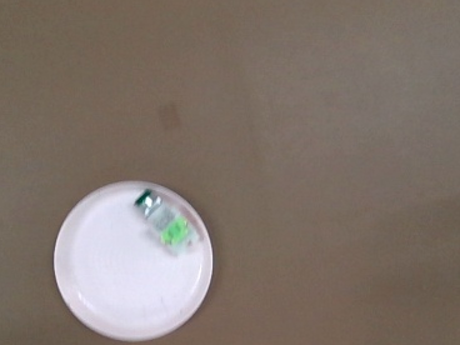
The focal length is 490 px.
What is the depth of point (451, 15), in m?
0.595
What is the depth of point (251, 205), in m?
0.592
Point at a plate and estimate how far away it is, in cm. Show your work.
Pixel: (133, 290)
Opposite edges: (133, 181), (133, 340)
Size in the image = 340 − 181 = 159 px
Physical size ≈ 18.9 cm
Depth = focal length × physical size / size in the image = 490 × 18.9 / 159 = 58.2 cm
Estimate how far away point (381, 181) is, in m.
0.602
